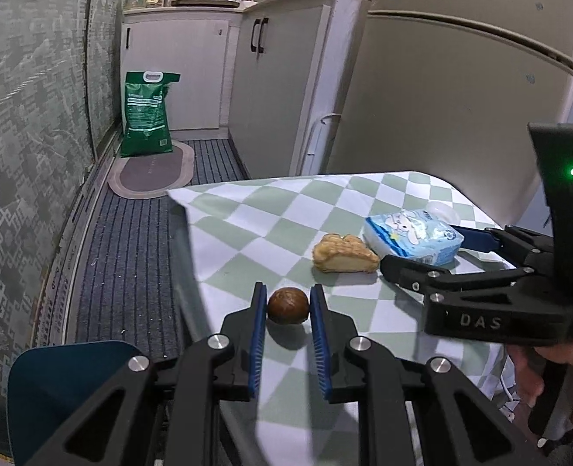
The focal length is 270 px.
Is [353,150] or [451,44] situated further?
[353,150]

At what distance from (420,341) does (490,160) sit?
247mm

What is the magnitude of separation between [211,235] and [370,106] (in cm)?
41.4

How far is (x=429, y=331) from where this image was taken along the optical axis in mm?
109

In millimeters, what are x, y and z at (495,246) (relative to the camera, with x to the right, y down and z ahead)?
(166, 13, 165)

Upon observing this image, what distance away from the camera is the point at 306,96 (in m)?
0.52

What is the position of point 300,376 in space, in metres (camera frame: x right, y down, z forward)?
(0.006, 0.063, 0.106)

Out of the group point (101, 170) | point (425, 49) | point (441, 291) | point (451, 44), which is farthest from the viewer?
point (101, 170)

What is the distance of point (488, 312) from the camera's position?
3.47 inches

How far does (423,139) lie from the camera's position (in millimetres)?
335

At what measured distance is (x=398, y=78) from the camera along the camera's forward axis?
0.35 metres

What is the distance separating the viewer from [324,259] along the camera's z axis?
0.550ft

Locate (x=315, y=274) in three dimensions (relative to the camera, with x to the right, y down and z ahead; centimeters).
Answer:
(1.8, 2.6, 16.8)

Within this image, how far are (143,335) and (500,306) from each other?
25.36 inches

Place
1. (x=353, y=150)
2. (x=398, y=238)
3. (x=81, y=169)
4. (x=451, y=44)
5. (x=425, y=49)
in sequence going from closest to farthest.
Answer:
1. (x=398, y=238)
2. (x=451, y=44)
3. (x=425, y=49)
4. (x=353, y=150)
5. (x=81, y=169)

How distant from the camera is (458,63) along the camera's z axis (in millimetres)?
239

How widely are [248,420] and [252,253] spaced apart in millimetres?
97

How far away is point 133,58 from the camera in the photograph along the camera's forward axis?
0.91 meters

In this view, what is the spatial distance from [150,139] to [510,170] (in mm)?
1309

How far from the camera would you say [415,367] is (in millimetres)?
71

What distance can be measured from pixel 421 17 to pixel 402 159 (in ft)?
0.78

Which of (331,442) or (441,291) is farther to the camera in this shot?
(441,291)

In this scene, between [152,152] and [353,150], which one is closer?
[353,150]
